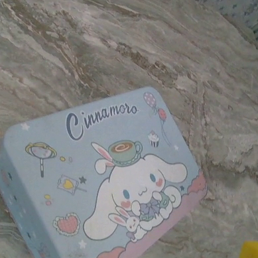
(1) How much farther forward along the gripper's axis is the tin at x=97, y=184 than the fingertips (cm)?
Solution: 10.4 centimetres
